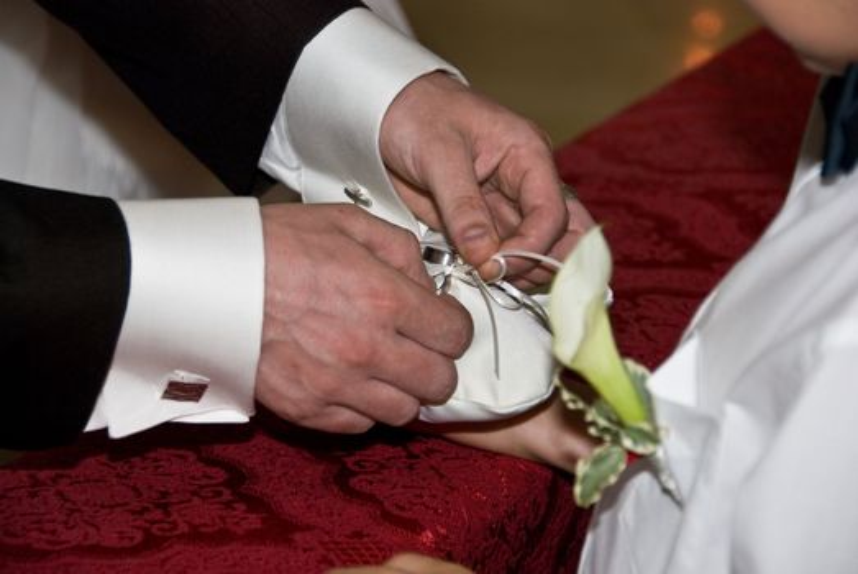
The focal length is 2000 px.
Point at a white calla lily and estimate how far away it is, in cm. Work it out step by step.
Pixel: (578, 292)
Opposite edges: (558, 359), (597, 228)
Apparent size = sqrt((597 - 558)**2 + (359 - 228)**2) = 137 px
Actual size ~ 5.1 cm
Distance = focal length * actual size / apparent size = 2000 * 5.1 / 137 = 74.5 cm
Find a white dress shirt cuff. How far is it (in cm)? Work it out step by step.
Pixel: (187, 315)
Opposite edges: (163, 422), (214, 199)
Apparent size = sqrt((214 - 163)**2 + (422 - 199)**2) = 229 px
Actual size ~ 10.5 cm
Distance = focal length * actual size / apparent size = 2000 * 10.5 / 229 = 91.7 cm
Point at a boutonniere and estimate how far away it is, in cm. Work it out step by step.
Pixel: (604, 374)
Opposite edges: (578, 243), (620, 473)
Apparent size = sqrt((620 - 578)**2 + (473 - 243)**2) = 234 px
Actual size ~ 9.2 cm
Distance = focal length * actual size / apparent size = 2000 * 9.2 / 234 = 78.6 cm
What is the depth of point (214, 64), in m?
1.098
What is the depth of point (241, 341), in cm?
91.3
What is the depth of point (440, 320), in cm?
93.1
